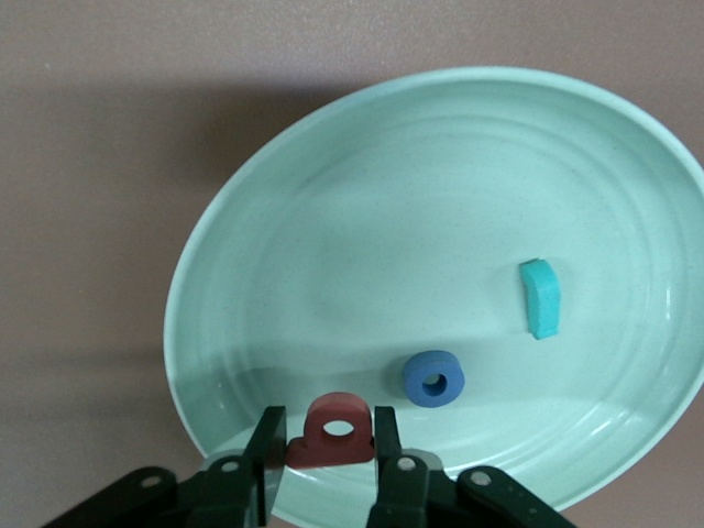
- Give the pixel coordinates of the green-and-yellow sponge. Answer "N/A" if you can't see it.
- N/A
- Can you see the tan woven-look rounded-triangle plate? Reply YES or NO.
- NO
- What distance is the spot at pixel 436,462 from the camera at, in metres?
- 0.136 metres
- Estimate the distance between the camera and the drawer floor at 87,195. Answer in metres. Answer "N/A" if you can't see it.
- N/A
